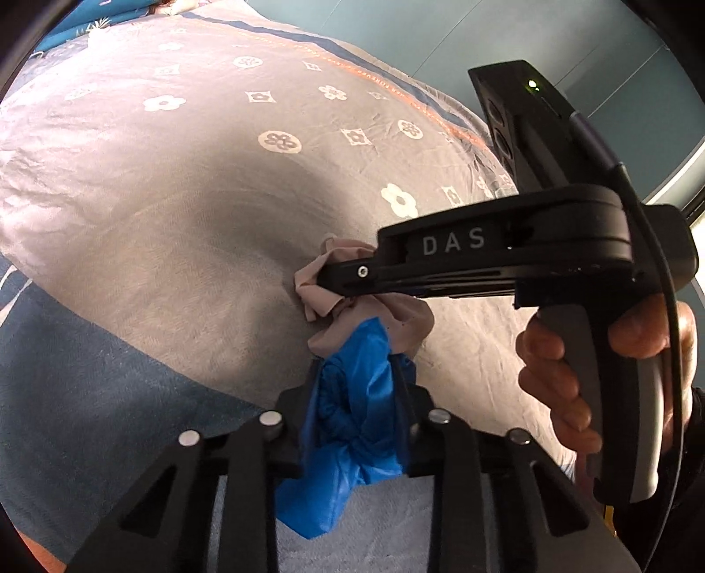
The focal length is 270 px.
The z-distance from the camera to the point at (272,149) is 8.3 inches.
As far as I can tell, the point at (262,326) is 5.2 inches from the camera.
In this photo, of the bed at (185,229) and the point at (121,287), the one closer to the camera is the point at (121,287).
The point at (292,264) is farther from the camera than the point at (135,342) by 2.6 inches.
From the viewpoint of this photo, the point at (346,422) is 4.0 inches away.
The point at (253,285) is at a depth of 5.5 inches.
